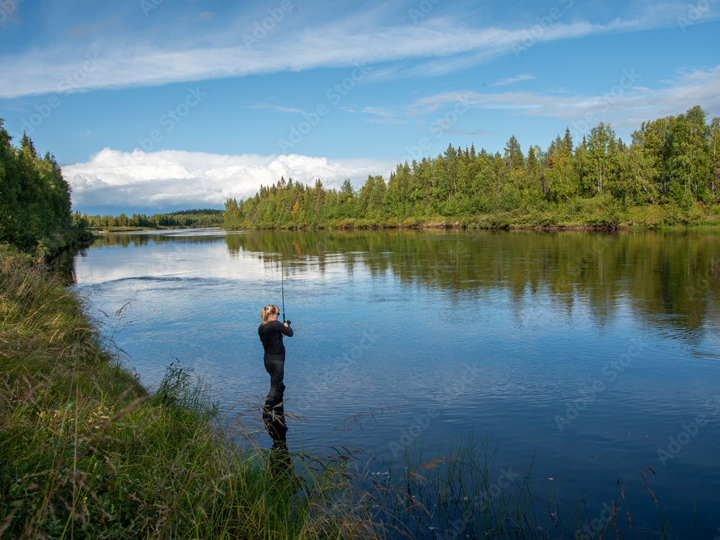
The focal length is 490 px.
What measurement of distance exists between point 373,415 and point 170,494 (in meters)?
4.65

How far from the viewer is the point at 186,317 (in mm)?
17858

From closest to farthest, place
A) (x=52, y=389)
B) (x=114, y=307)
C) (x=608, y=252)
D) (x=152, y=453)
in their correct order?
1. (x=152, y=453)
2. (x=52, y=389)
3. (x=114, y=307)
4. (x=608, y=252)

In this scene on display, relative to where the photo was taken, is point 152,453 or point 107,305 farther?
point 107,305

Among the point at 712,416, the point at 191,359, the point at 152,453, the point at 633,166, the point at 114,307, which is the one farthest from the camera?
the point at 633,166

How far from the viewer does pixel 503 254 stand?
3781cm

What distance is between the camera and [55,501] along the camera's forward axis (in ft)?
12.5

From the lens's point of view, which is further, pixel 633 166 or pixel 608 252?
pixel 633 166

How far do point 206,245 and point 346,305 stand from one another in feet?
189

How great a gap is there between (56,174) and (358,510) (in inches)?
3074

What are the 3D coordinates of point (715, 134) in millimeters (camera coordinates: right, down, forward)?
(52844, -20099, 72187)

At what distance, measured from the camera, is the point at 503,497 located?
6079 mm

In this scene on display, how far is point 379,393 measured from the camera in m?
9.74

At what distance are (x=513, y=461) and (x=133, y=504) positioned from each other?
16.2 feet

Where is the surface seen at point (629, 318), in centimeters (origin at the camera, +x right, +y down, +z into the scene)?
(845, 151, 1527)

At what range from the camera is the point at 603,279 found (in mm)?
23289

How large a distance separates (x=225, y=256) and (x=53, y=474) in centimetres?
4560

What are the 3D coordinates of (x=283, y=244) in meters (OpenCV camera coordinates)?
(-10.56, -3.50, 68.46)

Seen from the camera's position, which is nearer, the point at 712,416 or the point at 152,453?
the point at 152,453

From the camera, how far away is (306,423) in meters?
8.38

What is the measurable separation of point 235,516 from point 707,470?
6.25 meters

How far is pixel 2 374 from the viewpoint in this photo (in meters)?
5.74

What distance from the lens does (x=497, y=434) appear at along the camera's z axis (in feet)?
25.5
